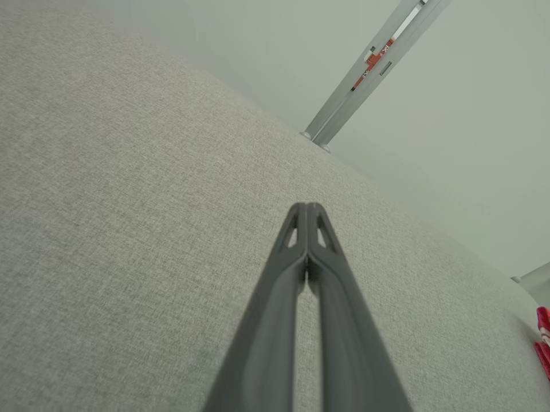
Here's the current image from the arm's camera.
Between point column 132, row 264 and point column 491, row 368, how far is it (millimetres)?
Just about 375 millimetres.
camera to point column 387, row 72 distance pls
Give it in millimetres.
633 millimetres, roughly.
I wonder if point column 469, row 343 is further away from the camera than point column 209, row 345.
Yes
Tell which is farther away: point column 199, row 57 or point column 491, row 368.
Point column 199, row 57 is further away.
Range to point column 132, row 264 (millimetres)?
It's roughly 174 millimetres from the lens.
What is the Euclidean distance between point column 387, row 72 and point column 469, row 343 (millimetres)?
That's roughly 582 millimetres.
Find the distance between point column 512, row 352 and the camera. Give it in millimetres.
Around 335 millimetres.
how far apart point column 199, row 57 and point column 512, row 352
Give it in millimetres.
I get 809 millimetres.
